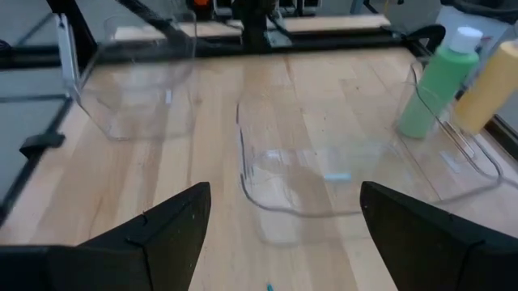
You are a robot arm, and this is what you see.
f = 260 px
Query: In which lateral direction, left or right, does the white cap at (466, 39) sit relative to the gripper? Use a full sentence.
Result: Relative to my fingers, the white cap at (466, 39) is on my right.
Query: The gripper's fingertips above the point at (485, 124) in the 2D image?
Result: No.
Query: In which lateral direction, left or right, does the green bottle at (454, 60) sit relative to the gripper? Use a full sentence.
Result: Relative to my fingers, the green bottle at (454, 60) is on my right.
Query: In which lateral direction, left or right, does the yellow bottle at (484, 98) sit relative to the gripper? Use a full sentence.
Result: Relative to my fingers, the yellow bottle at (484, 98) is on my right.
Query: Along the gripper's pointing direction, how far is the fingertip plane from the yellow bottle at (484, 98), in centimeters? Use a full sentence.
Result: Projected onto the approach axis, the distance from the fingertips to the yellow bottle at (484, 98) comes to 28.6 centimeters.
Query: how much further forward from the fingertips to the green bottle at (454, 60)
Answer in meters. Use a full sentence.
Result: Projected onto the approach axis, the distance from the fingertips to the green bottle at (454, 60) comes to 0.248 meters.
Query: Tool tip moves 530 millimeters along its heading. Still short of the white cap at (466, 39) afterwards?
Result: no
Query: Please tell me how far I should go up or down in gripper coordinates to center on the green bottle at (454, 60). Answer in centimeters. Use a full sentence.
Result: The gripper's vertical error to the green bottle at (454, 60), expressed in its own frame, is 4.4 centimeters up.
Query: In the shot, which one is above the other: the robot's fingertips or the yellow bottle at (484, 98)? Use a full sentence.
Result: The yellow bottle at (484, 98) appears above the robot's fingertips in the shot.
